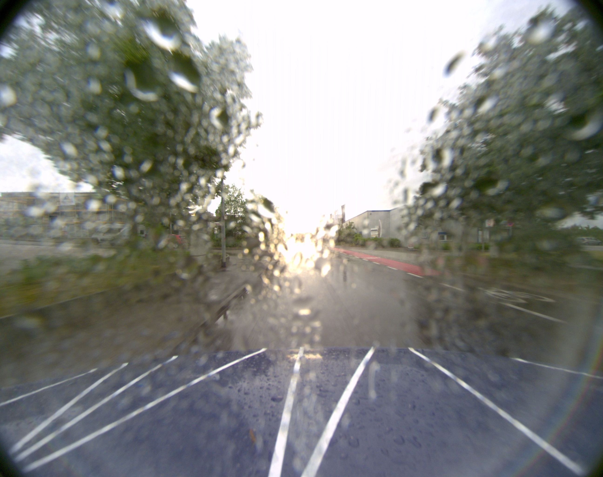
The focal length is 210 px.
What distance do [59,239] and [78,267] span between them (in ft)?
122

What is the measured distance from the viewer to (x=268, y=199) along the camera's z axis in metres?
33.8

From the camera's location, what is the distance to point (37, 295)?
12.7 feet

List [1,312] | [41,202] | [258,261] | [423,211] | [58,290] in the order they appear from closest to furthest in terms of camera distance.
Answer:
1. [1,312]
2. [58,290]
3. [423,211]
4. [258,261]
5. [41,202]

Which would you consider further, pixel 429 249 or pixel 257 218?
pixel 257 218

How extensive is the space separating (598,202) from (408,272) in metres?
6.78

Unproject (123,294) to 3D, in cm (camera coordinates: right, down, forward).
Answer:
(-380, 114, 450)

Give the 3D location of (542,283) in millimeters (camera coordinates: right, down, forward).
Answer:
(6619, 1165, 5840)

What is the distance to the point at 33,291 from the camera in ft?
13.1

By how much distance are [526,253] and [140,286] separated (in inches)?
440

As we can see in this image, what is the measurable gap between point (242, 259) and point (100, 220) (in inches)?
1433

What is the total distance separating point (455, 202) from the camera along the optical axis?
8.87 metres

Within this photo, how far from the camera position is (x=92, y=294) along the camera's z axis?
4.28 m

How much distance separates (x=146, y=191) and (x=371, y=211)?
31786mm

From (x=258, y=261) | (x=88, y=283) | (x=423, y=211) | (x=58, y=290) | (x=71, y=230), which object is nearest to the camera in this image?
(x=58, y=290)

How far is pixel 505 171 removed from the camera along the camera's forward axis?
567 centimetres

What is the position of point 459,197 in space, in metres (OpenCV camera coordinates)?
(6.42, -1.76, 8.66)

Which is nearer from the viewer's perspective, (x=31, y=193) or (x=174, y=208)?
(x=174, y=208)

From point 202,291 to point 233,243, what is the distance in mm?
23288

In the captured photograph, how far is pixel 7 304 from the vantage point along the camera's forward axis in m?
3.36

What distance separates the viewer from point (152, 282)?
5706mm

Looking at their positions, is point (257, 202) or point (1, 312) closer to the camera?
point (1, 312)

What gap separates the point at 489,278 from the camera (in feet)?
22.5
